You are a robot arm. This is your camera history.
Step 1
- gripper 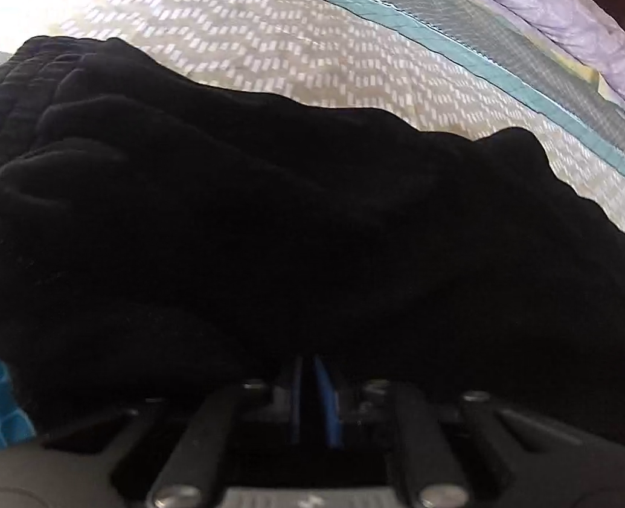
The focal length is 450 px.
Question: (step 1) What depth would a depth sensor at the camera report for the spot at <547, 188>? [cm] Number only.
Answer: 28.4

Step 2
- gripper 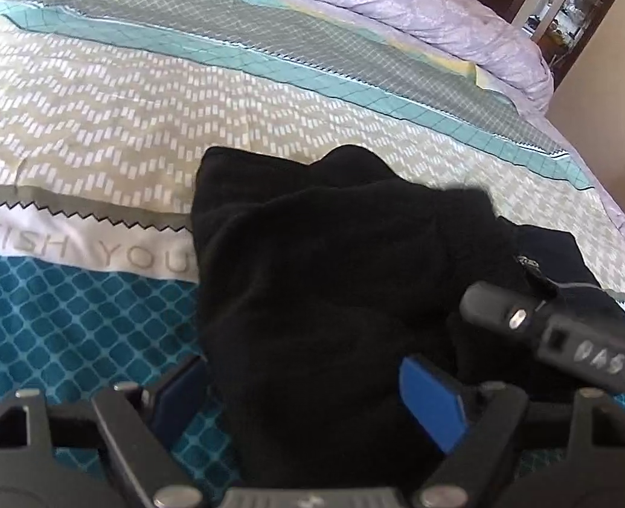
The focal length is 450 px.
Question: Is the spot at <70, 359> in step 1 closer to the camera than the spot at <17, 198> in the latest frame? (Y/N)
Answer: Y

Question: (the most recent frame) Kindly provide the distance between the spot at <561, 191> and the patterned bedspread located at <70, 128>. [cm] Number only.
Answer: 71.1

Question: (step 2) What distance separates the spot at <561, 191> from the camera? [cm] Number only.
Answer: 67.4

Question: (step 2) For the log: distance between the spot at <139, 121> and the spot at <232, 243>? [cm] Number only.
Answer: 19.8

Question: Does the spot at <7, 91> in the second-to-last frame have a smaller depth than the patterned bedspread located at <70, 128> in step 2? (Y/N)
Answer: Y

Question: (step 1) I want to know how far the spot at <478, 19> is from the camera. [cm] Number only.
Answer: 65.4

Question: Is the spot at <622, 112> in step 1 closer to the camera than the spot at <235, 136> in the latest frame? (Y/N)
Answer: N

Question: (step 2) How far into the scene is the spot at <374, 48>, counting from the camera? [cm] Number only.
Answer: 74.4

